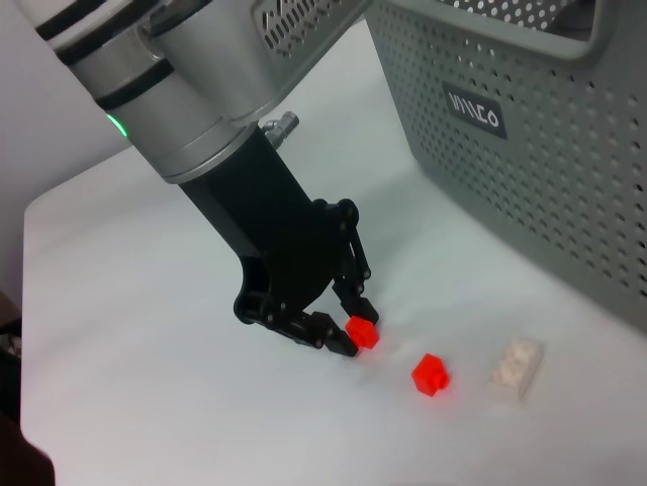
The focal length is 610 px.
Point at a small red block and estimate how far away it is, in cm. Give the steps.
Location: (363, 334)
Edges: (349, 319), (375, 344)
Span in the image = sqrt((375 - 349)^2 + (344 - 319)^2) = 36 px
Physical span: about 2.2 cm
Distance from the camera = focal length * physical span / span in the image = 610 * 2.2 / 36 = 37.3 cm
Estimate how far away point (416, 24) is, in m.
0.338
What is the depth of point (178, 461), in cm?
36.0
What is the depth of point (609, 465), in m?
0.272
